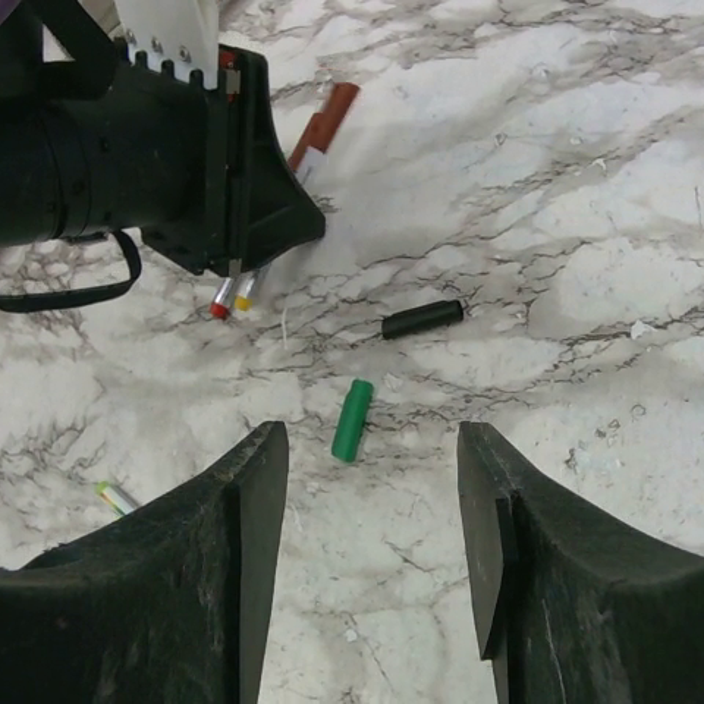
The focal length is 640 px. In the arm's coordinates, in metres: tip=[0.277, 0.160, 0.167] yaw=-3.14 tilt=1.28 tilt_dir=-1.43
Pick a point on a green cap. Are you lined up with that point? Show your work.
Green cap: pixel (354, 414)
Going straight down, the gripper lands at: (531, 514)
Error right in the image ≈ -0.083 m
Error up in the image ≈ 0.054 m
Image right, in the arm's axes = (cos(yaw), sin(yaw)) = (cos(-3.14), sin(-3.14)) = (-1.000, -0.002)
Image up, in the arm's axes = (-sin(yaw), cos(yaw)) = (0.002, -1.000)
Move = error right × image right + error up × image up = -0.083 × (-1.000, -0.002) + 0.054 × (0.002, -1.000) = (0.083, -0.054) m
Goal = tip + move = (0.277, 0.160) + (0.083, -0.054) = (0.360, 0.106) m
Distance to move = √(0.083² + (-0.054)²) = 0.099 m
Lined up (within 0.02 m)? 0.099 ≥ 0.02, so no
